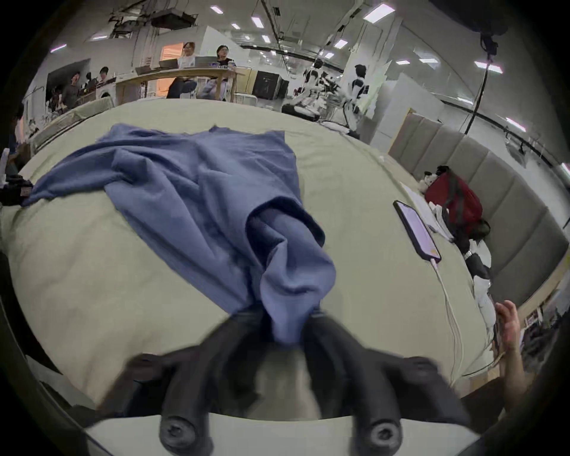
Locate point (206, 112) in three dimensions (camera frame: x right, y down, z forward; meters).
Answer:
(-0.298, -0.437, 0.494)

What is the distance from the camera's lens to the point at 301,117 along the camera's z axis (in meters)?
2.978

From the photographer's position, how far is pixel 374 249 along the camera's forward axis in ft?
0.681

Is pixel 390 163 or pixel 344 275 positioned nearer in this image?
pixel 344 275

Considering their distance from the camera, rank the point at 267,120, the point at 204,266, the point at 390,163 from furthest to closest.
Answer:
the point at 390,163
the point at 267,120
the point at 204,266

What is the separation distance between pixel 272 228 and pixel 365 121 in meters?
3.805

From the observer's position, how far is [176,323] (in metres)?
0.092

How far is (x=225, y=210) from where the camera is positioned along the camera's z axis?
0.414 ft

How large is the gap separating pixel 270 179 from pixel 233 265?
0.096 meters

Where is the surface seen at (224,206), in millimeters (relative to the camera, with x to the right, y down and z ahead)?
(-49, -17, 130)

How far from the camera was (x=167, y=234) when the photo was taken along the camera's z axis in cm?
12.6

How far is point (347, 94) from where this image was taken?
1.941 metres

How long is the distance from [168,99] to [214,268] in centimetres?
126.8

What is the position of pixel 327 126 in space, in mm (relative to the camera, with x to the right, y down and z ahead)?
(701, -1673, 2405)

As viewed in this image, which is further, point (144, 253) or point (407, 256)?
point (407, 256)

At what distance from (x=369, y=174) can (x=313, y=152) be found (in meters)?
0.172

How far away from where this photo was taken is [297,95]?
2901mm

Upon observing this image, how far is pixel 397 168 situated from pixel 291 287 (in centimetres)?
82.7

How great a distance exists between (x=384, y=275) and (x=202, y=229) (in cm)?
20.6

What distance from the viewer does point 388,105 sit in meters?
1.959

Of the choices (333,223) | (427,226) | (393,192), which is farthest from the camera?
(393,192)

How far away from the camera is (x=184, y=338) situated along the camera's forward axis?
8.7 centimetres
